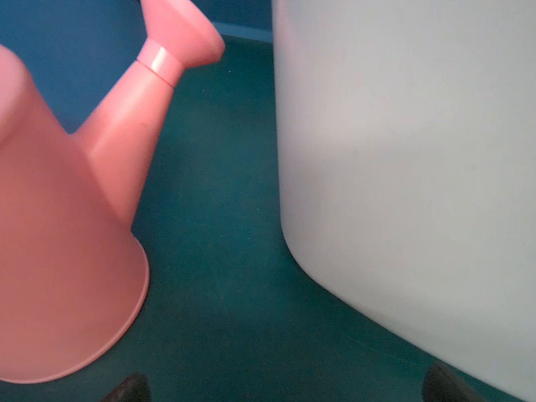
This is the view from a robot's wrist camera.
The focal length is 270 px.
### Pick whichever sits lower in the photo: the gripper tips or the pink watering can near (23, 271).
The gripper tips.

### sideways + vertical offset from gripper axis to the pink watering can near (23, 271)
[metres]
Left by 0.087 m, then up by 0.033 m.

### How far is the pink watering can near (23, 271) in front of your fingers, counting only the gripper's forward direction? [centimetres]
1.6 cm.

